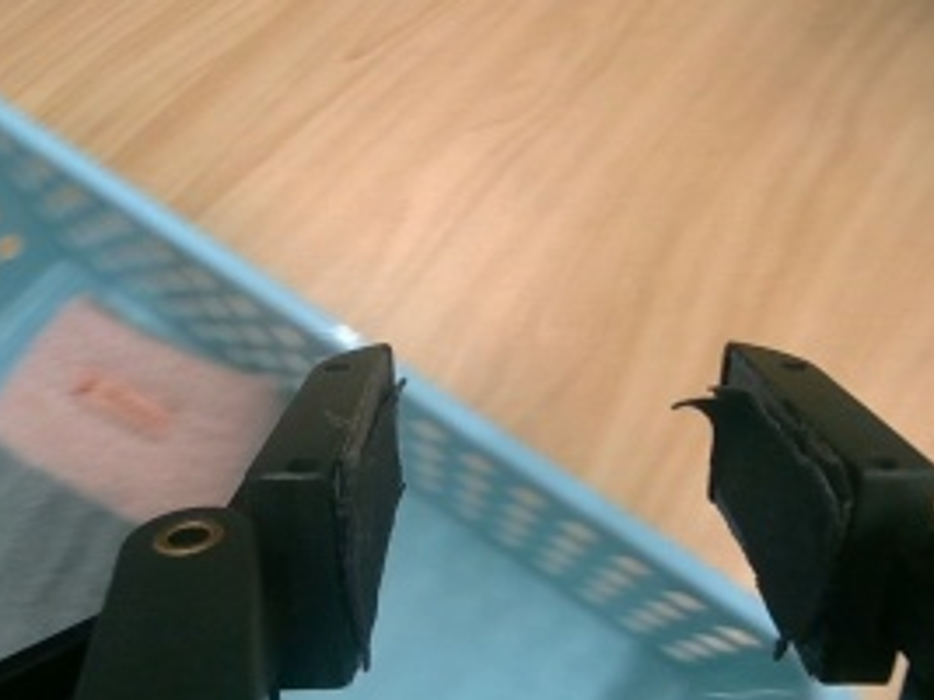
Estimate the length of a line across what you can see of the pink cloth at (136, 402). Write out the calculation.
True size ≈ 5.5 cm
Opposite edges: (91, 494), (166, 343)
Size in pixels = √((166 - 91)² + (494 - 343)²) = 169 px
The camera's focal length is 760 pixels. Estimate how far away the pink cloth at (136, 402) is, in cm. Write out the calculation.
Depth = focal length · true size / size in pixels = 760 · 5.5 / 169 = 24.7 cm
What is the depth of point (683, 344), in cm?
28.3
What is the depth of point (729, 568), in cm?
25.6
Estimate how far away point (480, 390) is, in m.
0.273
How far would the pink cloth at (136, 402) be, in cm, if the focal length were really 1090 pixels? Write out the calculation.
Depth = focal length · true size / size in pixels = 1090 · 5.5 / 169 = 35.5 cm
